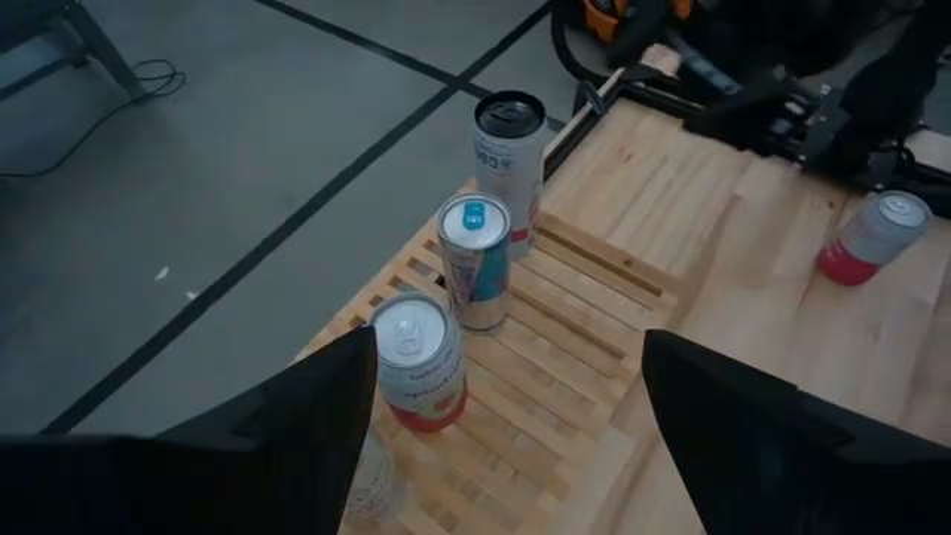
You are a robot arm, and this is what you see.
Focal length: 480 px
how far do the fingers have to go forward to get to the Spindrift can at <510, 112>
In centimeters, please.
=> Approx. 28.6 centimeters.
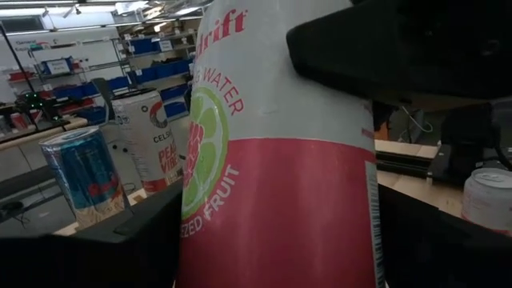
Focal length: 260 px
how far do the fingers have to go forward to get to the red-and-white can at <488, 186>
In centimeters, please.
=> Approx. 22.2 centimeters.
